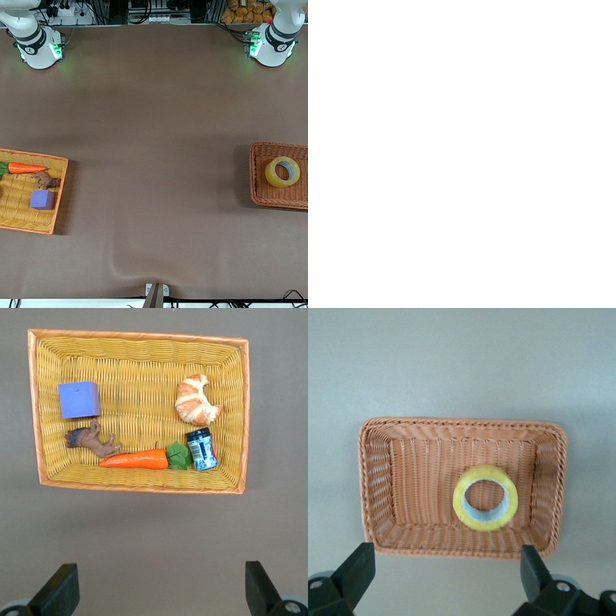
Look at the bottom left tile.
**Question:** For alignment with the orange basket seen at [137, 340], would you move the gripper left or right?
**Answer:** Should be left.

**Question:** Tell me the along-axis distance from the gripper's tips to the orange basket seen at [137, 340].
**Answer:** Around 37.0 centimetres forward.

